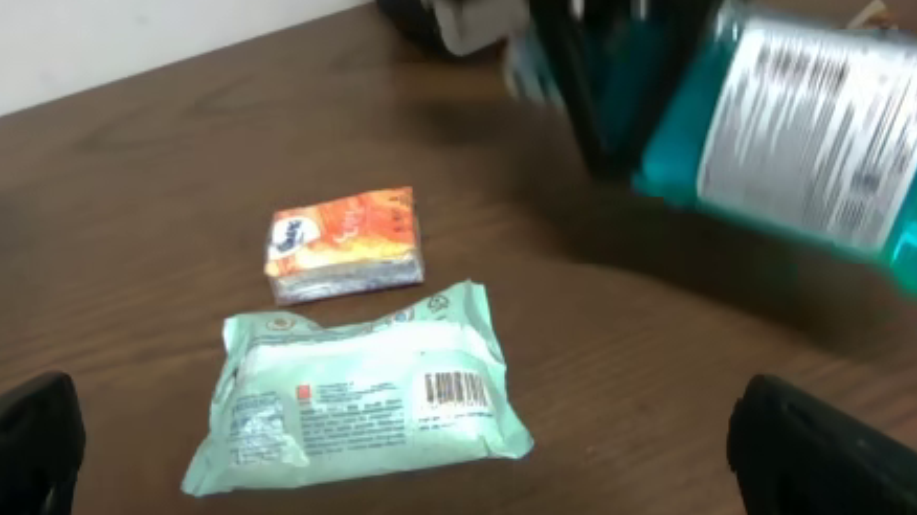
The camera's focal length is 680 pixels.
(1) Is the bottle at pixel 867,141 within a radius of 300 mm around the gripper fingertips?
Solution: Yes
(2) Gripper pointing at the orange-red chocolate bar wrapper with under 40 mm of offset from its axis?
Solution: No
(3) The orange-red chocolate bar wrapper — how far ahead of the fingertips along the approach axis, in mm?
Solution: 203 mm
